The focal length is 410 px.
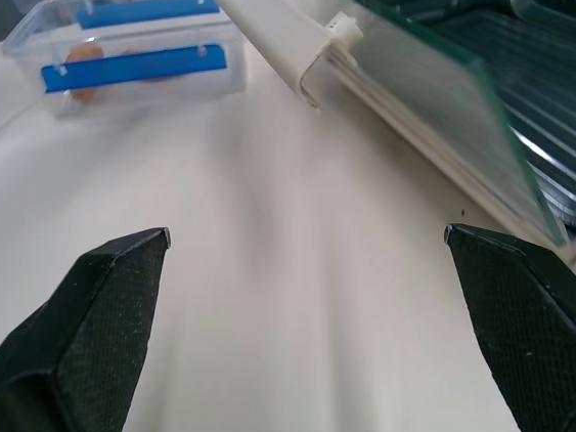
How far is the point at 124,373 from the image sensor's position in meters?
0.075

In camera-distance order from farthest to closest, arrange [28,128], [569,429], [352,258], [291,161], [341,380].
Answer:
[28,128], [291,161], [352,258], [341,380], [569,429]

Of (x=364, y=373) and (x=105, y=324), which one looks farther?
(x=364, y=373)

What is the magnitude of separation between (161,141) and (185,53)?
2.91 inches

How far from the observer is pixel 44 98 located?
1.302 ft

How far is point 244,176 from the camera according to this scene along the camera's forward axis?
286 mm

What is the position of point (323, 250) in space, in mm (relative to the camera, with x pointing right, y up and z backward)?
(20, -19, -233)

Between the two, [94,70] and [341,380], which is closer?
[341,380]

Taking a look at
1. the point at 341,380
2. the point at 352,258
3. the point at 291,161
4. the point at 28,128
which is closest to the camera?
the point at 341,380

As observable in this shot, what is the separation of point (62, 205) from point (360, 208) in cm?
20.7

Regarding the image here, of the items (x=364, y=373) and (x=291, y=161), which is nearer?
(x=364, y=373)

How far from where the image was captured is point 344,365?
7.31 inches

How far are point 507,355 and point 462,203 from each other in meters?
0.184

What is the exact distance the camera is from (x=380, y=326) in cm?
19.8

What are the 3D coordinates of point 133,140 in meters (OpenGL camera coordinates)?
(-0.128, 0.063, -0.335)

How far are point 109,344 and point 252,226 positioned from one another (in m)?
0.182

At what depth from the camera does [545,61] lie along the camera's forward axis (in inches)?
11.98

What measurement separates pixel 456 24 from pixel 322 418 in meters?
0.341

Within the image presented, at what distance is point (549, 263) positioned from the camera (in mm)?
71

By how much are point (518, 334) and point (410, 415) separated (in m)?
0.112

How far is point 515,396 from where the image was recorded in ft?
0.243

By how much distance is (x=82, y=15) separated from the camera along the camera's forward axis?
0.407 m

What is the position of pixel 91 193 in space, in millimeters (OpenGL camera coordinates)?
(-142, 16, -292)
